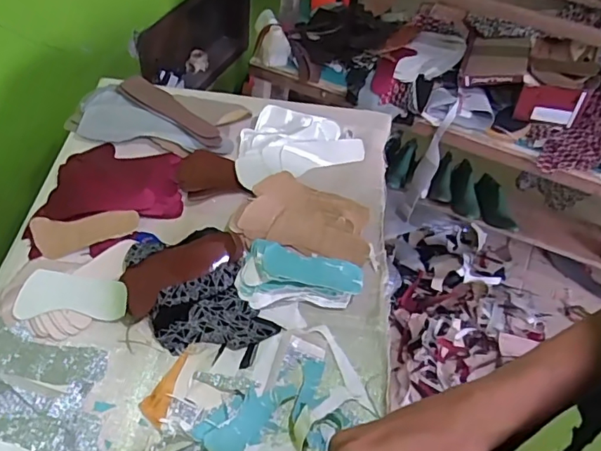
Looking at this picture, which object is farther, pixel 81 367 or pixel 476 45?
pixel 476 45

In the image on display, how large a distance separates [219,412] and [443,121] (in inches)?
36.01

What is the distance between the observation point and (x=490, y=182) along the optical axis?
1.73 m

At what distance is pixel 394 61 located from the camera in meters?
1.31

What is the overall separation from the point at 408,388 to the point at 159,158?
1035 millimetres

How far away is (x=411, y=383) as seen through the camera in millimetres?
1565

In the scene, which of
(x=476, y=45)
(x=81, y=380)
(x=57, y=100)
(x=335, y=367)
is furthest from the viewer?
(x=476, y=45)

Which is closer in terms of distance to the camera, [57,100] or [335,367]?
[335,367]

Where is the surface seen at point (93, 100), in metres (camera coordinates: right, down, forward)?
(-0.404, -0.245, 0.987)

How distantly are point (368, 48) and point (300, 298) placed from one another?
0.82m

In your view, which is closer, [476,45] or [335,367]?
[335,367]

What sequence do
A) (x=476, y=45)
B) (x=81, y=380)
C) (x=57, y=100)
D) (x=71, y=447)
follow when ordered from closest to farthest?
(x=71, y=447) < (x=81, y=380) < (x=57, y=100) < (x=476, y=45)

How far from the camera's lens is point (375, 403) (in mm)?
728

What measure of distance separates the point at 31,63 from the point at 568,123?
1.30m

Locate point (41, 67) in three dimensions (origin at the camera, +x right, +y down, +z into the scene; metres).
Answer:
(-0.636, -0.389, 1.230)

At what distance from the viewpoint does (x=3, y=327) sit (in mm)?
713

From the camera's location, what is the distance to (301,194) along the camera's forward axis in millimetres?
903

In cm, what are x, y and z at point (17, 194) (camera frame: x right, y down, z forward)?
(-78.0, -8.6, 137.6)

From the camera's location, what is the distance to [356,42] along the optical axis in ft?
4.46

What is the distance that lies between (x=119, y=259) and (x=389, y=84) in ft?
2.71

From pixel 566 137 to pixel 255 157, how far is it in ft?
2.58

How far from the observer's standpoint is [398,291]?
68.21 inches

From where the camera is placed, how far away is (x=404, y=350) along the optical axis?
163.1 centimetres
